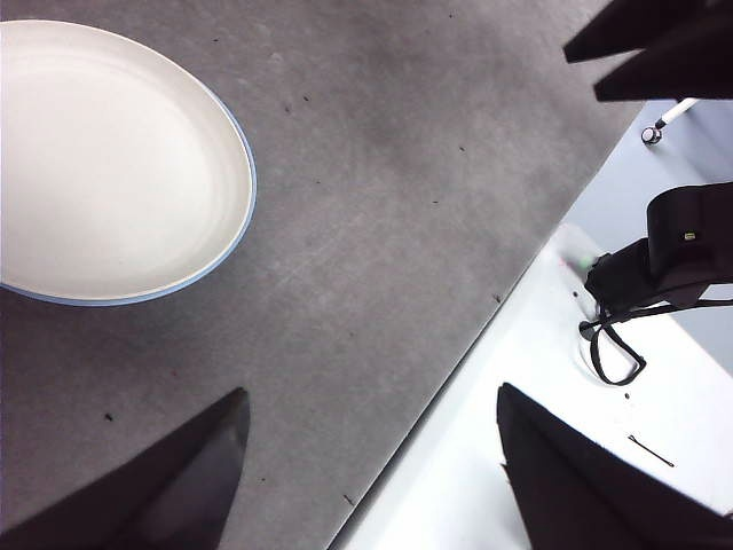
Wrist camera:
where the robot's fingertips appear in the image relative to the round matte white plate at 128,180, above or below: below
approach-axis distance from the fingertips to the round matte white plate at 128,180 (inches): 9.4
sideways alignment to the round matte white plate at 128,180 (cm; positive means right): -16.3
